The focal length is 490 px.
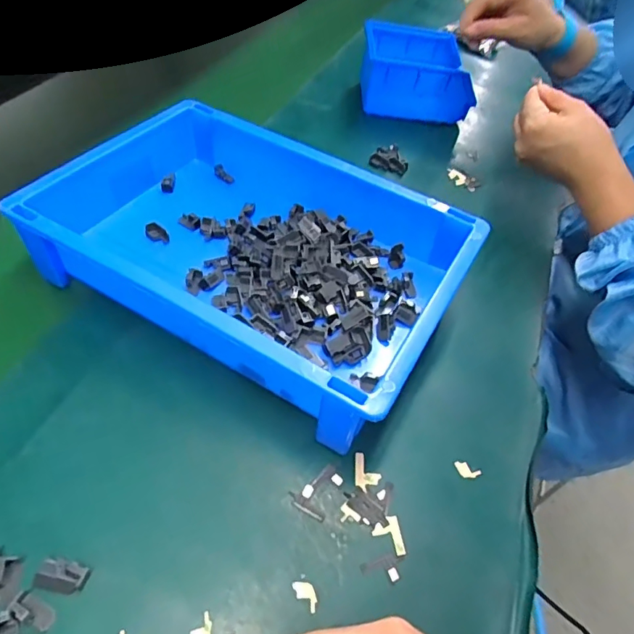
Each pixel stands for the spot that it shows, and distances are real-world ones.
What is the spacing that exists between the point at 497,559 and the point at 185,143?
43.6 centimetres

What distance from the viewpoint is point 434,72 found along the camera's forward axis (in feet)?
1.869

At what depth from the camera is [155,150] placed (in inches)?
17.71

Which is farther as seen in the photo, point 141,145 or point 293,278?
point 141,145

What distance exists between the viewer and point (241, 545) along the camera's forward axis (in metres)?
0.282

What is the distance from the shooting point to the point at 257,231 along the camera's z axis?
42.5 cm

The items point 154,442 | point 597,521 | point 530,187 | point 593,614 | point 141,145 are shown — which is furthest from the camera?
point 597,521

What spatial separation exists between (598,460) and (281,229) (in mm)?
526

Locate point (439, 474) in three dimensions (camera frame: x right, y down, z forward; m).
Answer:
(0.083, 0.106, 0.329)

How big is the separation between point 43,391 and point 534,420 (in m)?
0.341

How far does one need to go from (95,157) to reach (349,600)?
373mm

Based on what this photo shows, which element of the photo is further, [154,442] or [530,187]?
[530,187]

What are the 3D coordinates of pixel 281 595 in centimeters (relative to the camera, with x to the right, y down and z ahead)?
(-1.9, 15.3, 26.9)

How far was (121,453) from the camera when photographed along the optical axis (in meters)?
0.305

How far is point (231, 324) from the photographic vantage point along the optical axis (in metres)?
0.301

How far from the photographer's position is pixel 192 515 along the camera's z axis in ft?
0.940

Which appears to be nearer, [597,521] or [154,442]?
[154,442]

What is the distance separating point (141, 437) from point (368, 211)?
267 mm

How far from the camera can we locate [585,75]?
24.71 inches

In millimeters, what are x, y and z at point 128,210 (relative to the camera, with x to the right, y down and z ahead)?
(-170, -96, 441)

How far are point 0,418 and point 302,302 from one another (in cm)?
21.4

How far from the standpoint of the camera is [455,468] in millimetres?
332

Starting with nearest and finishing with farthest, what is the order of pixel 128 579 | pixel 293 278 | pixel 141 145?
pixel 128 579
pixel 293 278
pixel 141 145
